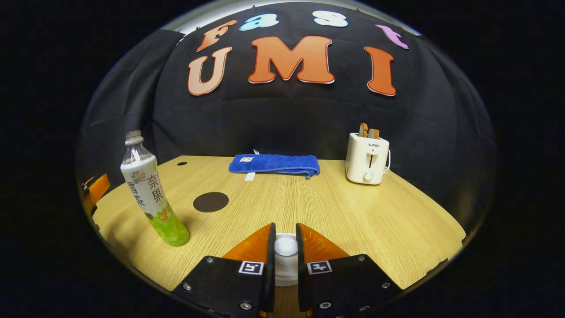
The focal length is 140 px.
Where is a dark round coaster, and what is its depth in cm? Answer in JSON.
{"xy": [211, 201], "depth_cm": 32.0}
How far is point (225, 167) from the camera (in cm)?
59.0
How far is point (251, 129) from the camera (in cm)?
66.0
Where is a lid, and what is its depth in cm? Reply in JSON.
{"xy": [286, 245], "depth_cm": 11.6}
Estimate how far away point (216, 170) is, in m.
0.547
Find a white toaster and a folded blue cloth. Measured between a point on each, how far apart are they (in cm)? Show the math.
White toaster: pixel (367, 158), depth: about 39.5 cm
Folded blue cloth: pixel (273, 163), depth: about 55.3 cm
Gap across the image: about 30.5 cm
Depth gap = 55.3 - 39.5 = 15.8 cm
Total distance = sqrt(gap across the image^2 + depth gap^2) = sqrt(30.5^2 + 15.8^2) = 34.3 cm
